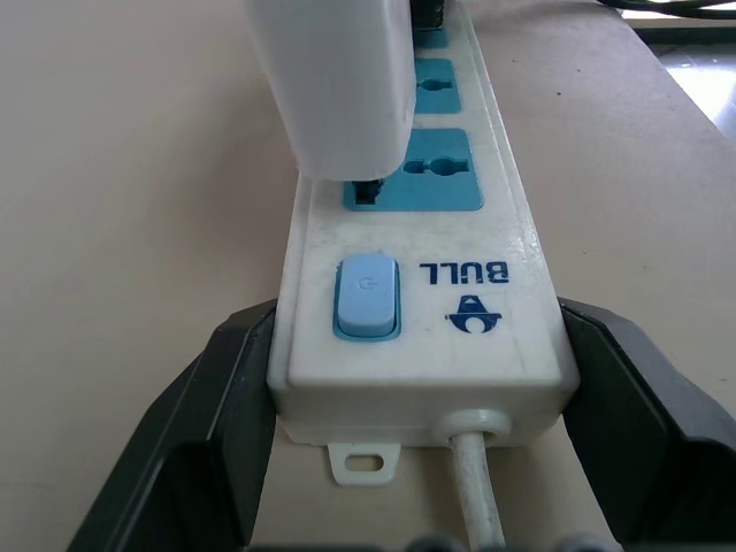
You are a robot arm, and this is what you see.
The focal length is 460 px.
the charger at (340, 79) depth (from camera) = 7.4 centimetres
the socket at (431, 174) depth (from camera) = 11.4 centimetres
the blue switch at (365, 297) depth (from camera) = 8.6 centimetres
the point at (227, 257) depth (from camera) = 13.7 centimetres
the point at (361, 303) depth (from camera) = 8.5 centimetres
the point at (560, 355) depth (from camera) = 8.1 centimetres
